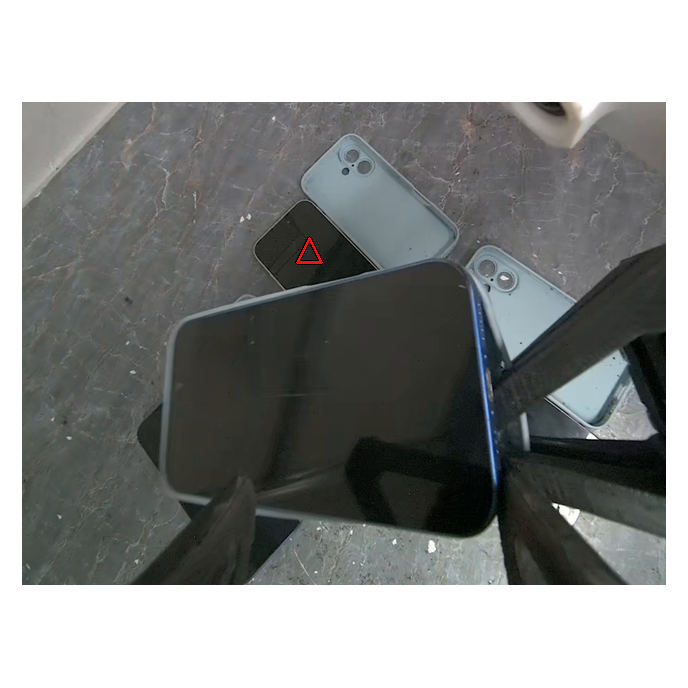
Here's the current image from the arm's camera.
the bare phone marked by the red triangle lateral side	Left
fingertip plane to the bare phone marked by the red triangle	9.5 inches
